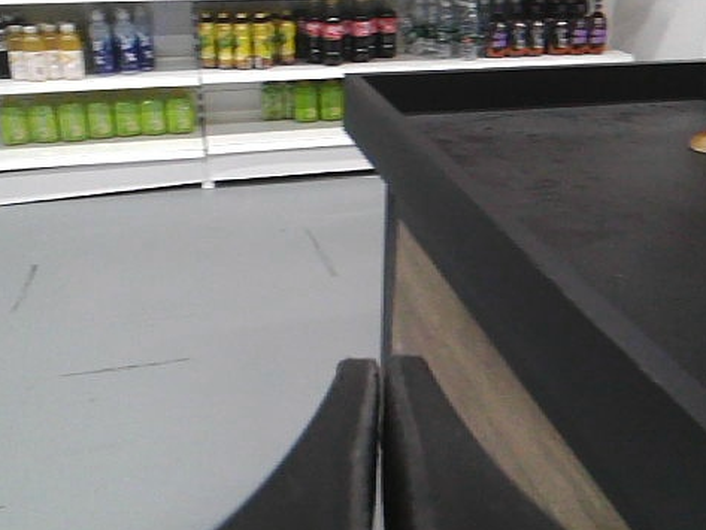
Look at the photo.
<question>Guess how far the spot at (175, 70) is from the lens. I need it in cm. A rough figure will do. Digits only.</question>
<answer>280</answer>
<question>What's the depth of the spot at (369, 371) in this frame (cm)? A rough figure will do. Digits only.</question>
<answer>11</answer>
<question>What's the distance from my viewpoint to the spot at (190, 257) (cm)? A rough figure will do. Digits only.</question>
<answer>230</answer>
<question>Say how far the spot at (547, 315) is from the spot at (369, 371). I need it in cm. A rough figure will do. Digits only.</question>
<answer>51</answer>
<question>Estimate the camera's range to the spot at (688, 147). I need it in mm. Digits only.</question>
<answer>1113</answer>
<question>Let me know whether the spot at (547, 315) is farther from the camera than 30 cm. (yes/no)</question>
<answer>yes</answer>
